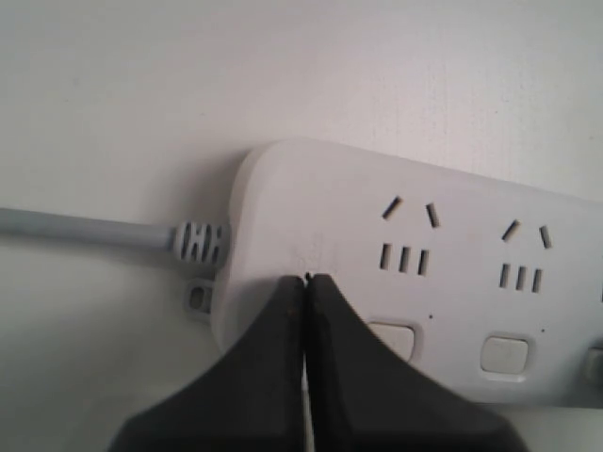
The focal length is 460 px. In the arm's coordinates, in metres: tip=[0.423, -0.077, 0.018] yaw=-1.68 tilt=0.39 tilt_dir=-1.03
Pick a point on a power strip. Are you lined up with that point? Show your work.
Power strip: pixel (474, 272)
Going straight down, the gripper lands at: (270, 287)
Gap right in the image ~ 0.055 m
Gap up in the image ~ 0.009 m
Image right, in the arm's axes = (cos(yaw), sin(yaw)) = (cos(-1.68), sin(-1.68)) = (-0.109, -0.994)
Image up, in the arm's axes = (-sin(yaw), cos(yaw)) = (0.994, -0.109)
Move = gap right * image right + gap up * image up = 0.055 * (-0.109, -0.994) + 0.009 * (0.994, -0.109) = (0.003, -0.056) m
New position = tip + move = (0.423, -0.077) + (0.003, -0.056) = (0.426, -0.133) m
Distance to move = sqrt(0.003**2 + (-0.056)**2) = 0.056 m
Lined up (within 0.02 m)? 0.056 >= 0.02, so no
